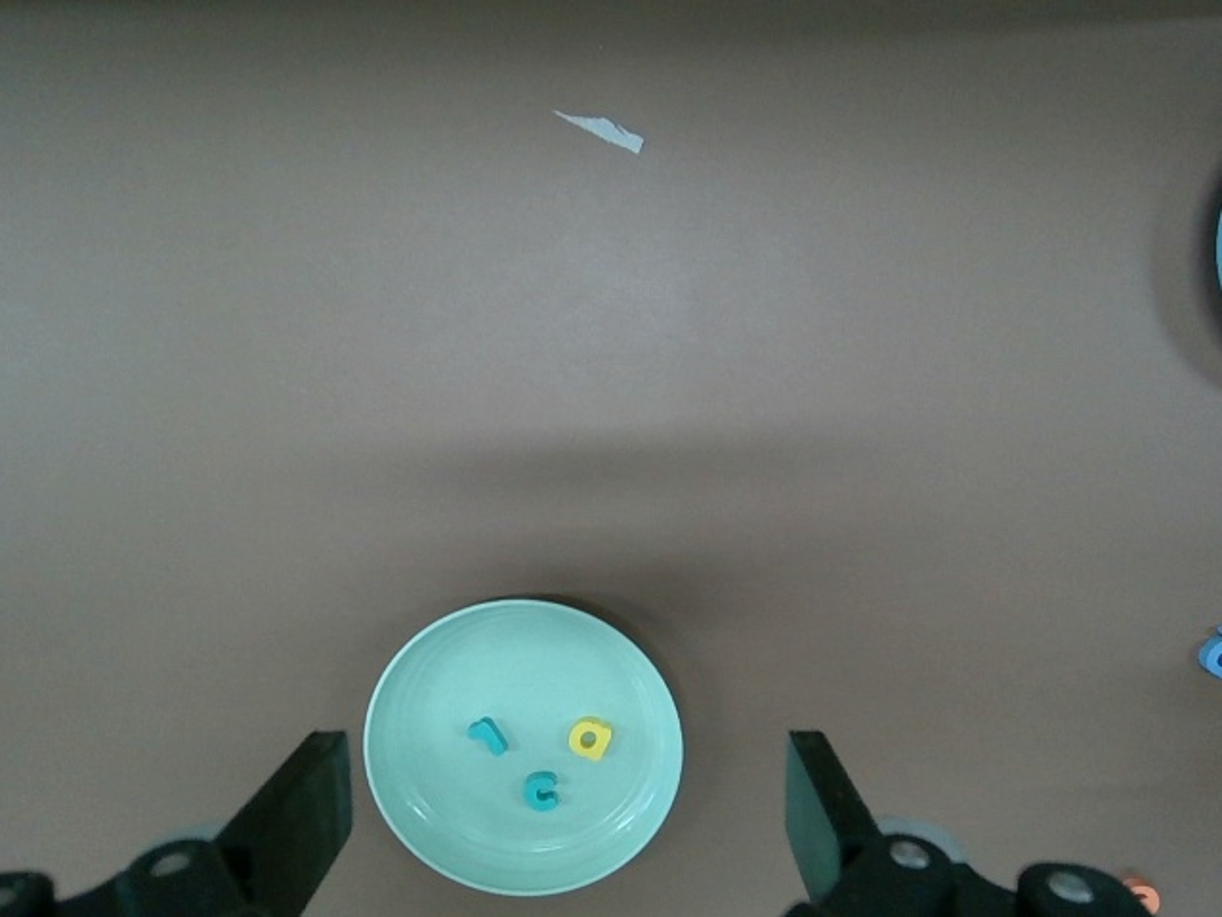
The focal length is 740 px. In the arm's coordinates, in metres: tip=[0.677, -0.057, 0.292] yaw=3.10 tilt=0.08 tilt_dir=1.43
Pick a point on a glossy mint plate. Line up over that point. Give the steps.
Glossy mint plate: at (524, 736)
Where the gripper would land: (604, 486)
Offset right in the image ≈ -0.055 m
Offset up in the image ≈ -0.161 m
Image right, in the arm's axes = (cos(yaw), sin(yaw)) = (cos(3.10), sin(3.10)) = (-0.999, 0.042)
Image up, in the arm's axes = (-sin(yaw), cos(yaw)) = (-0.042, -0.999)
Move = offset right × image right + offset up × image up = -0.055 × (-0.999, 0.042) + (-0.161) × (-0.042, -0.999) = (0.062, 0.159) m
Target = tip + move = (0.677, -0.057) + (0.062, 0.159) = (0.739, 0.102) m
Distance to move = √(0.062² + 0.159²) = 0.171 m
Lined up to begin with (within 0.02 m)? 0.171 ≥ 0.02, so no
